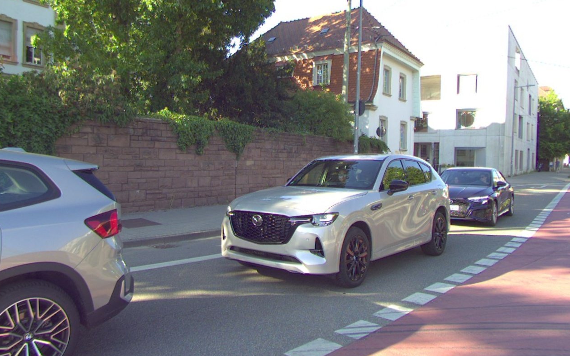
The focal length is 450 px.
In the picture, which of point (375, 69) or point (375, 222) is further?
point (375, 69)

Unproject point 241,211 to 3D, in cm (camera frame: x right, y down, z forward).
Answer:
(-58, 43, 597)

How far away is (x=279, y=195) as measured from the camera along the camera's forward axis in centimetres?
592

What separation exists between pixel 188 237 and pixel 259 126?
7.12 metres

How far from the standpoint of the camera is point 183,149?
40.9 feet

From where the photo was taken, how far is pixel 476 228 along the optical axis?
10881 millimetres

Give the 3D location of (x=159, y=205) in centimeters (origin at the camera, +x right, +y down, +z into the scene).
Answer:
(-341, 72, 1187)

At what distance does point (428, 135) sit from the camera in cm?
4741

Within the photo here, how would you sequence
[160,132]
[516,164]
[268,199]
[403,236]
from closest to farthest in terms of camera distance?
[268,199]
[403,236]
[160,132]
[516,164]

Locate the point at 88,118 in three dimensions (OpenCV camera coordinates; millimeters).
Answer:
(-4617, -1344, 10090)

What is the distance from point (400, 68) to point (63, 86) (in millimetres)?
24333

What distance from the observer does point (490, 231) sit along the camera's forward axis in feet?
34.6

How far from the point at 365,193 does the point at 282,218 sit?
1141 millimetres

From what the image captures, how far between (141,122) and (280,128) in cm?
644

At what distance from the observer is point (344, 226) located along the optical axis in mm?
5473

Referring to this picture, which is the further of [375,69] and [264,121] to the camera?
[375,69]

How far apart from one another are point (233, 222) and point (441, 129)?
44089 mm

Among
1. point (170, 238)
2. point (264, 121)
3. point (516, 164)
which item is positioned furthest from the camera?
point (516, 164)

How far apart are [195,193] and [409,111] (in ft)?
74.8

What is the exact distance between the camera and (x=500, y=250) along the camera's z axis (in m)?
8.40

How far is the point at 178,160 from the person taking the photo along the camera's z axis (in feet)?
40.5

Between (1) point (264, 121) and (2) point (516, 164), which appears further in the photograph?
(2) point (516, 164)

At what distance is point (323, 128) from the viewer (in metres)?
19.9
